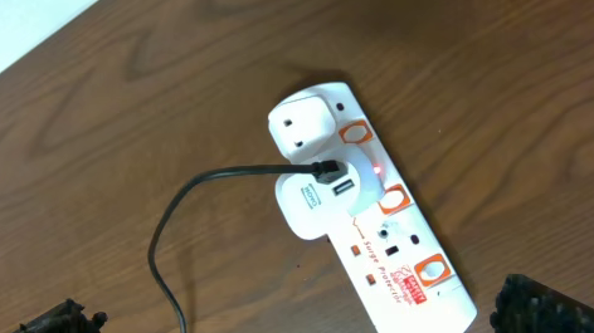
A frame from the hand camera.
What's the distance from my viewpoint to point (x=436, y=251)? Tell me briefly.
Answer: Point (x=436, y=251) is at a depth of 28.1 cm.
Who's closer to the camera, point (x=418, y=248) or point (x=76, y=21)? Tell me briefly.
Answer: Between point (x=418, y=248) and point (x=76, y=21), the one more in the foreground is point (x=418, y=248).
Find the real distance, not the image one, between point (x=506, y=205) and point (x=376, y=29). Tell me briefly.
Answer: A straight line from point (x=506, y=205) to point (x=376, y=29) would be 16.6 cm long.
